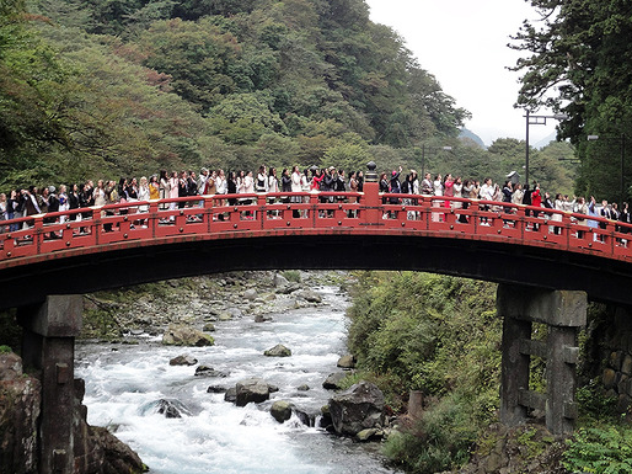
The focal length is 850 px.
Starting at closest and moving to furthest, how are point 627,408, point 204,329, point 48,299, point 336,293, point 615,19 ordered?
point 48,299 → point 627,408 → point 615,19 → point 204,329 → point 336,293

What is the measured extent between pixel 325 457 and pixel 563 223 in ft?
39.0

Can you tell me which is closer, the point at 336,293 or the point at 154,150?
the point at 154,150

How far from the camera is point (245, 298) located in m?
61.7

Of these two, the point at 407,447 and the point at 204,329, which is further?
the point at 204,329

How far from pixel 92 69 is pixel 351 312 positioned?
109 feet

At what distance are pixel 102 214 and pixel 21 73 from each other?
10.6 meters

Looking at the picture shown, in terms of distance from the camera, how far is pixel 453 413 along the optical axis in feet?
100.0

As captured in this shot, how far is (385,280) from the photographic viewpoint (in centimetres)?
4541

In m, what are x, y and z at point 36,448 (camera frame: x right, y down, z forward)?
(-7.16, 5.41, 22.05)

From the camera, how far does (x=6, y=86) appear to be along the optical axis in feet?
93.7

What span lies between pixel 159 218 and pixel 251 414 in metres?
13.6

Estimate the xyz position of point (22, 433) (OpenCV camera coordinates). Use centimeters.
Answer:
(-722, 484, 2121)

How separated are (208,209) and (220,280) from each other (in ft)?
141

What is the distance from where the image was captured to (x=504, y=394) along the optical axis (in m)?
28.6

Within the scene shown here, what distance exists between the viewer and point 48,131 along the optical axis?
29272mm

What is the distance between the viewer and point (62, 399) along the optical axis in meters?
22.7

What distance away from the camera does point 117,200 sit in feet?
89.5

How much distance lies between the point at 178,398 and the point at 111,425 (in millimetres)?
3756

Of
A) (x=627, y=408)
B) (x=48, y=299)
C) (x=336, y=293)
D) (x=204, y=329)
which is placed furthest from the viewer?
(x=336, y=293)

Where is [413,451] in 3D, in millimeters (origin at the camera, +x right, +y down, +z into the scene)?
(3434, 7509, 29978)

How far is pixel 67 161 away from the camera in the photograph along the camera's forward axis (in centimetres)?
3600

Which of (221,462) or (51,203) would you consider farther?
(221,462)
